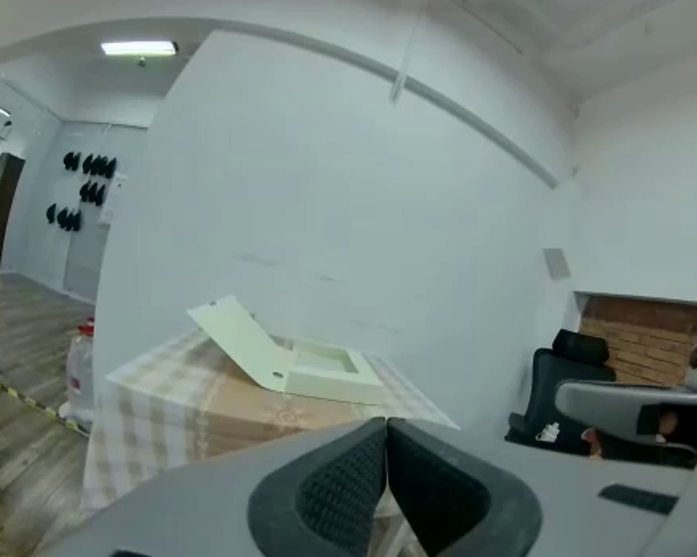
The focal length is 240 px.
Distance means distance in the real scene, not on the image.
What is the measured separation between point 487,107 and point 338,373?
163.5cm

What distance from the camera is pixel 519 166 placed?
4.062 feet

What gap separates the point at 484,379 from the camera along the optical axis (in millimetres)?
1174

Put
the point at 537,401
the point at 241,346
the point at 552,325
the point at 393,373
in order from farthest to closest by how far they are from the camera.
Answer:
1. the point at 552,325
2. the point at 537,401
3. the point at 393,373
4. the point at 241,346

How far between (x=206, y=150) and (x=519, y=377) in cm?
210.4

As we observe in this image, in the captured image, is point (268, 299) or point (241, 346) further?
point (268, 299)

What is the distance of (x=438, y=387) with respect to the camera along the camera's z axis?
111.2 cm

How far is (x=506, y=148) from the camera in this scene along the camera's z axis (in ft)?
3.998

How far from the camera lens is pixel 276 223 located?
3.199ft

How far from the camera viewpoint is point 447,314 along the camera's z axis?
1.122 meters

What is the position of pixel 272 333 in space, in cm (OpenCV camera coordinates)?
(-31.6, 22.3, 96.8)

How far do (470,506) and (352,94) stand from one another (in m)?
1.379

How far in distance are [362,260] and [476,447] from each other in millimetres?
989

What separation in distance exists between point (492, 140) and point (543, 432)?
5.649ft

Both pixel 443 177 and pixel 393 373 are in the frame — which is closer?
pixel 393 373

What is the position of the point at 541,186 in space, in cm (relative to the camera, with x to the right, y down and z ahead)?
(126.7, -65.5, 127.8)

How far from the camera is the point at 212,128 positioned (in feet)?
3.025

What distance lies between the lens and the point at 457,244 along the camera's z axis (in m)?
1.136

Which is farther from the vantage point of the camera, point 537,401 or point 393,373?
point 537,401

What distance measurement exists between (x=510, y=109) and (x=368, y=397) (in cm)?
182.8

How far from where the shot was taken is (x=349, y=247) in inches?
40.59

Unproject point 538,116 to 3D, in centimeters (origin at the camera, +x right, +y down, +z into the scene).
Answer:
(129.8, -120.7, 125.0)

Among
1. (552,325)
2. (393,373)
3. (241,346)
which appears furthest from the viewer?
(552,325)
